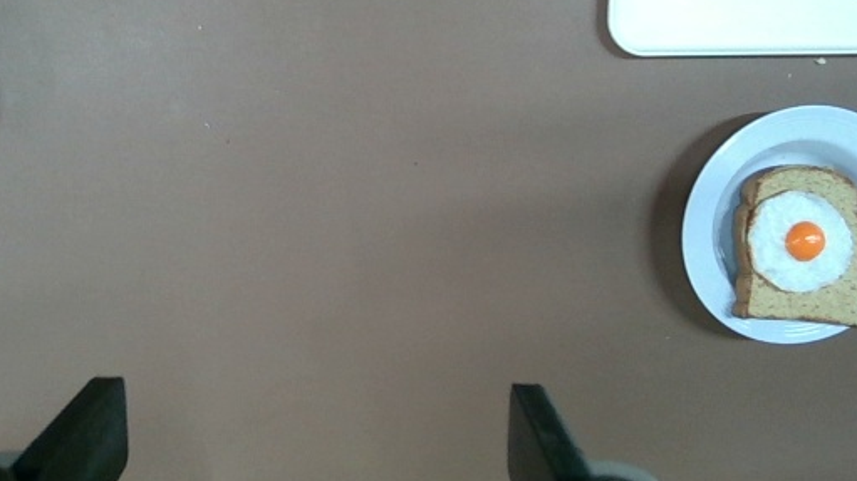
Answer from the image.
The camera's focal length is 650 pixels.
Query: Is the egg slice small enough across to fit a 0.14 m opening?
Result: yep
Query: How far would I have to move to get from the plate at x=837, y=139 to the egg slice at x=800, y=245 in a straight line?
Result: 0.100 m
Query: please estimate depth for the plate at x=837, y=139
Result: 0.571 m
